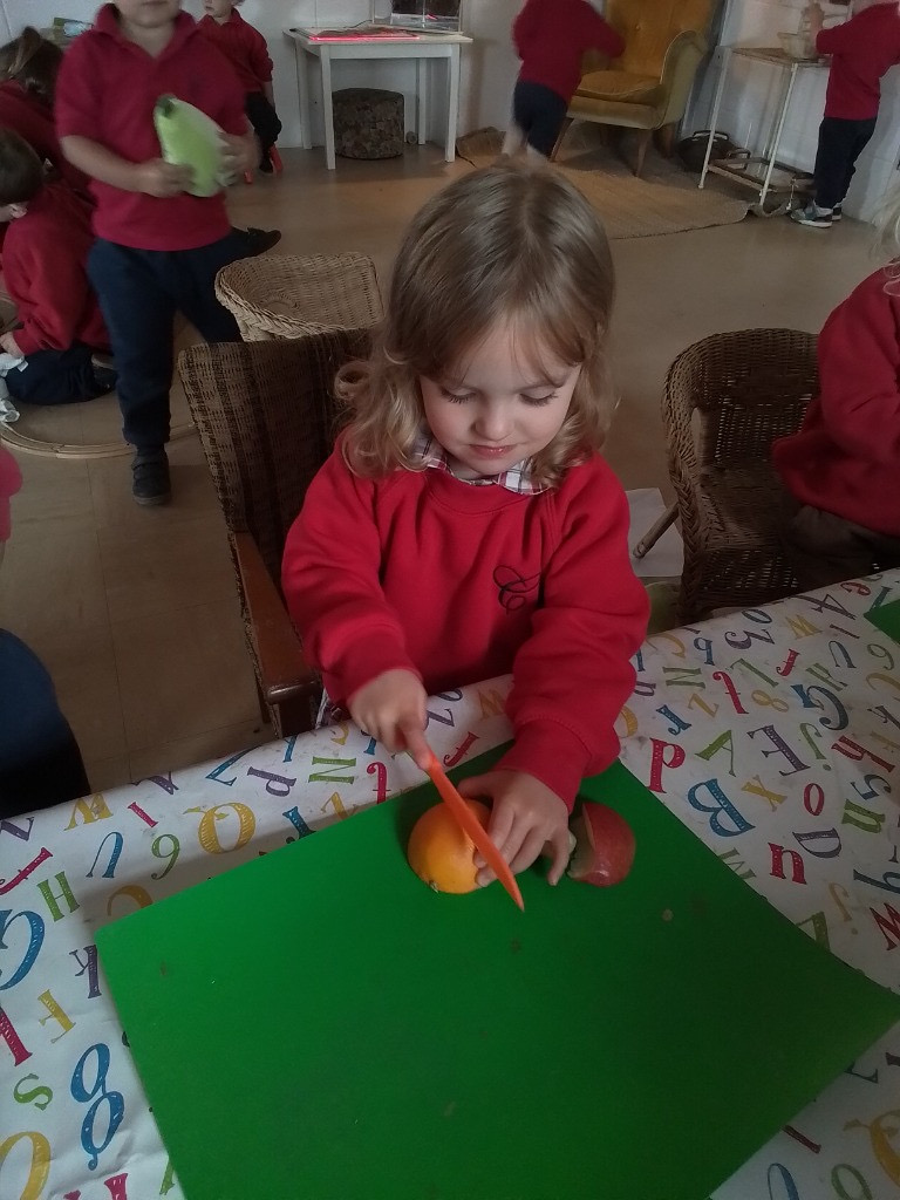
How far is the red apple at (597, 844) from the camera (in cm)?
60.1
